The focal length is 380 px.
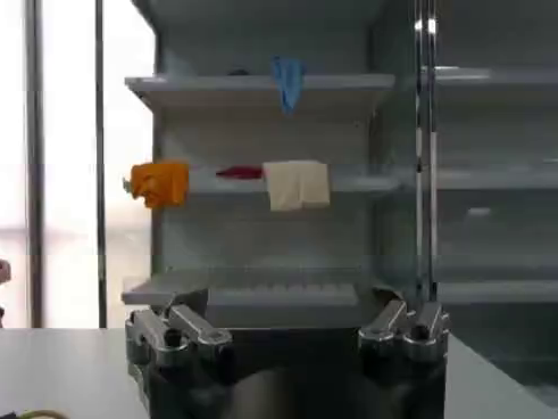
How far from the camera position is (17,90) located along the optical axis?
184.9 cm

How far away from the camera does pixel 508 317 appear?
1.350m

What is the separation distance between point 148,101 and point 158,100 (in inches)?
1.97

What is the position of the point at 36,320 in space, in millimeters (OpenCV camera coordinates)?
(-1195, 546, 1818)

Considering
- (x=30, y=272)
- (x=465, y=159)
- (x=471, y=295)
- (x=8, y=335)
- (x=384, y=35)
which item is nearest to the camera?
(x=8, y=335)

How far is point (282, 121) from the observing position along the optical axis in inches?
62.40

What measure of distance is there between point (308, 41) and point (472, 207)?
0.953 metres

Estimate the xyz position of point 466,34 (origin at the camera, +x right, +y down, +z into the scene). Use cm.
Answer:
(71.3, -66.3, 144.2)

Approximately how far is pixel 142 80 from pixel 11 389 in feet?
3.491

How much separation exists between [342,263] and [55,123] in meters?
1.530

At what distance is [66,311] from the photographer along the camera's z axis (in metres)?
1.822

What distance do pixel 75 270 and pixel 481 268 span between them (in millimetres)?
1819

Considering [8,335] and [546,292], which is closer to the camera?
[8,335]

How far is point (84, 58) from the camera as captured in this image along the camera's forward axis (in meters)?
1.824

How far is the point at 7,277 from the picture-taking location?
5.384 feet

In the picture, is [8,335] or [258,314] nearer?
[8,335]

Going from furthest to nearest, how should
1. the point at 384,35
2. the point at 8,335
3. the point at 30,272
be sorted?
the point at 30,272, the point at 384,35, the point at 8,335

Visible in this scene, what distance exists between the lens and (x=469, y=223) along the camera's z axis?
4.907 ft

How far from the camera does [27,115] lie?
1827mm

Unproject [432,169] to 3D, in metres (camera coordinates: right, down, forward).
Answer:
(0.437, -0.115, 1.079)

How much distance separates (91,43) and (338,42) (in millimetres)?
1188

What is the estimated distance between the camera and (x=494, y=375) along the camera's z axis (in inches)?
19.01

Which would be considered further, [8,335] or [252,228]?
[252,228]
